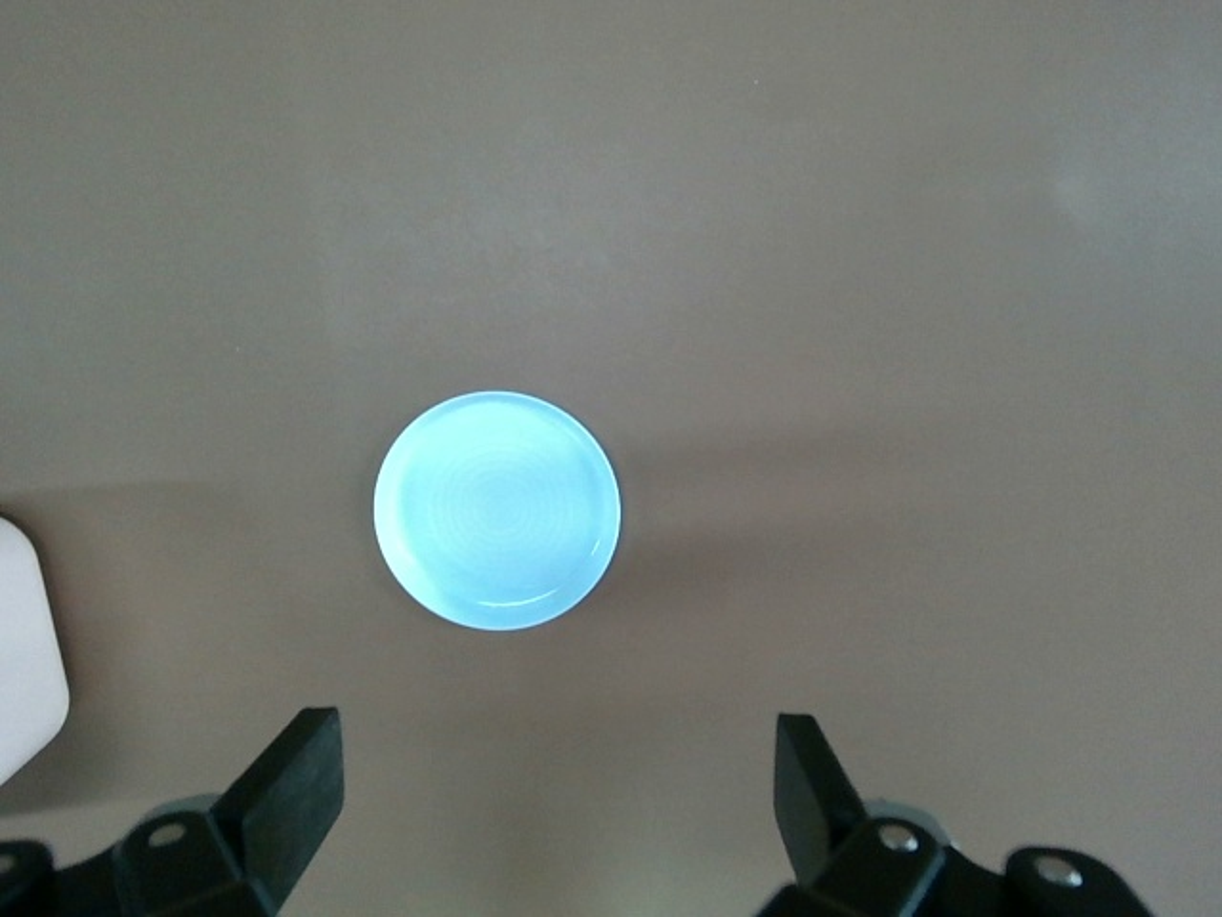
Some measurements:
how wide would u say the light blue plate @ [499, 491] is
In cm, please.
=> 18.5 centimeters.
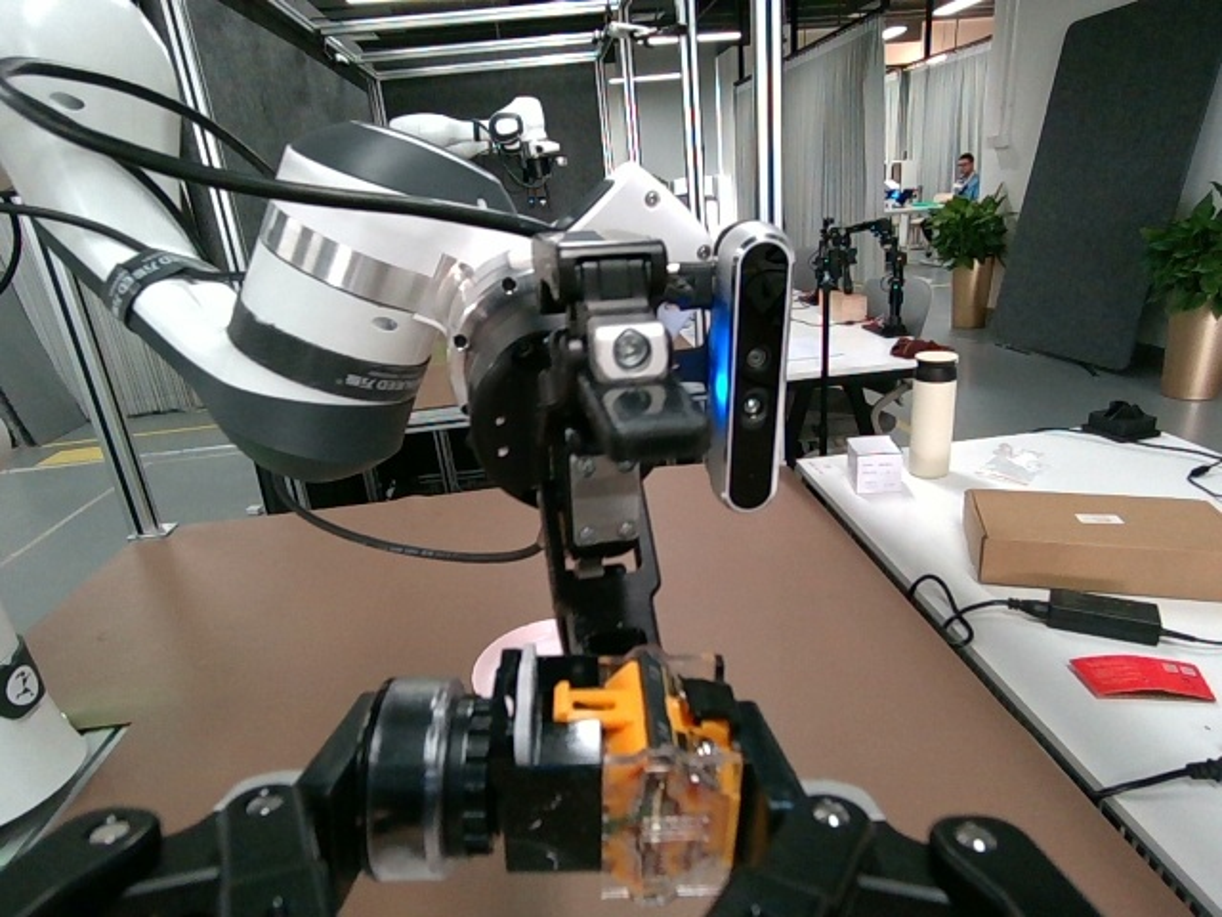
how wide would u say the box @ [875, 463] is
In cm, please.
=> 8.8 centimeters.
